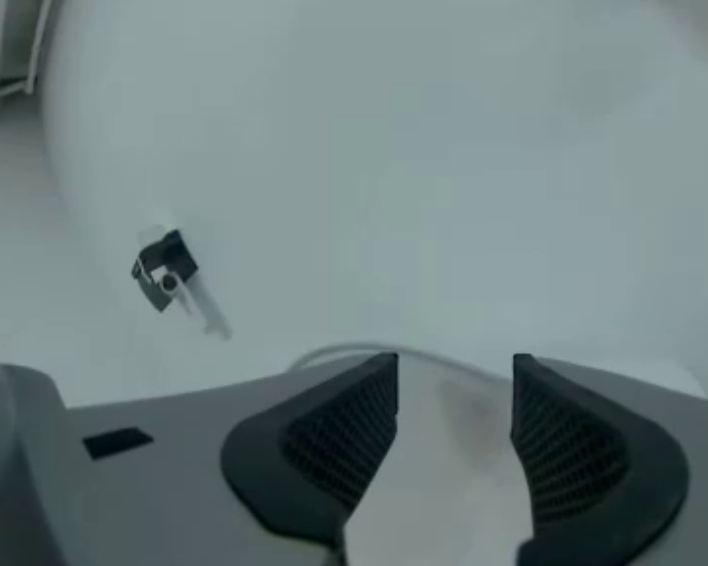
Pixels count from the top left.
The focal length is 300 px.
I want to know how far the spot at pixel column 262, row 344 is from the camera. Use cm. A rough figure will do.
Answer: The distance between the lens and the spot at pixel column 262, row 344 is 74 centimetres.
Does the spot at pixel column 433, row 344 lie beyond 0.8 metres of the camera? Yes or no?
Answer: no
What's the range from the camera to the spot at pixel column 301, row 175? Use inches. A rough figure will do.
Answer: Looking through the camera, the spot at pixel column 301, row 175 is about 18 inches away.
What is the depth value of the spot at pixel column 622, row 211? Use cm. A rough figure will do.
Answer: Along the camera's viewing axis, the spot at pixel column 622, row 211 is 25 centimetres out.
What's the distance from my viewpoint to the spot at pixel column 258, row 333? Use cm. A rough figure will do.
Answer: The range from the camera to the spot at pixel column 258, row 333 is 72 centimetres.
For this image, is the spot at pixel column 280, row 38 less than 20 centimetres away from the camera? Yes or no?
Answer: no
